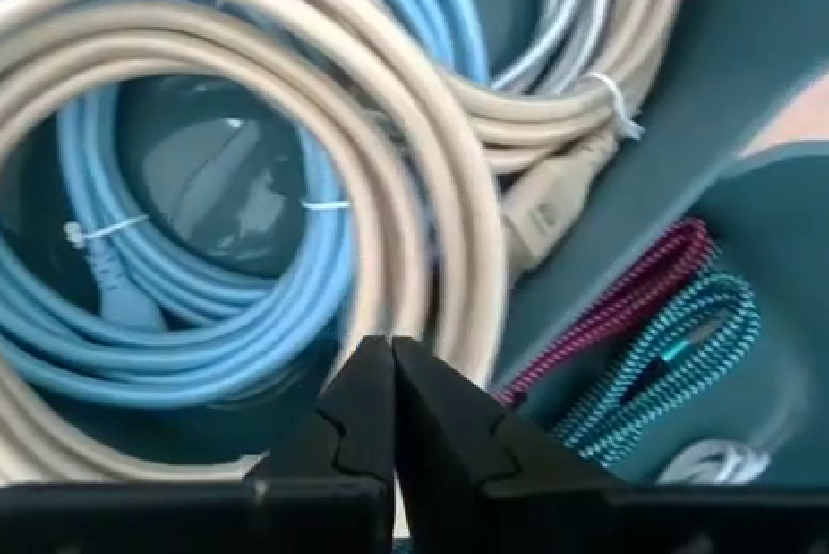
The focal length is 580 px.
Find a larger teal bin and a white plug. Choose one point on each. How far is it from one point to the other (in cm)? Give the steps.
Larger teal bin: at (790, 6), depth: about 14.5 cm
White plug: at (545, 201), depth: about 14.9 cm
Gap in the image plane: about 7.9 cm
Depth gap = 14.9 - 14.5 = 0.4 cm
Total distance = sqrt(gap in the image plane^2 + depth gap^2) = sqrt(7.9^2 + 0.4^2) = 7.9 cm
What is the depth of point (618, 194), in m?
0.150
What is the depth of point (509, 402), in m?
0.205
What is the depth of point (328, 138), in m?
0.123
